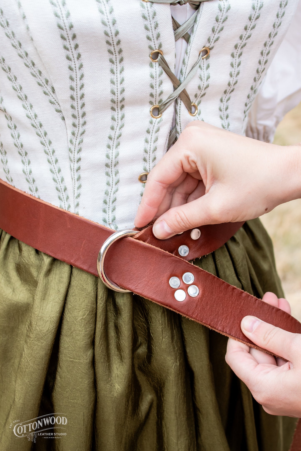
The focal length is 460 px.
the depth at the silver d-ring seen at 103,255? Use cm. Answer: 35.7
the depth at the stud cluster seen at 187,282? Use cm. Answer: 38.2
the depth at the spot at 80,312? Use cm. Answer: 37.6
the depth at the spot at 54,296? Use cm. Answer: 37.7
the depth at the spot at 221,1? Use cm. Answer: 35.1
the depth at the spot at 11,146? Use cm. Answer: 37.2
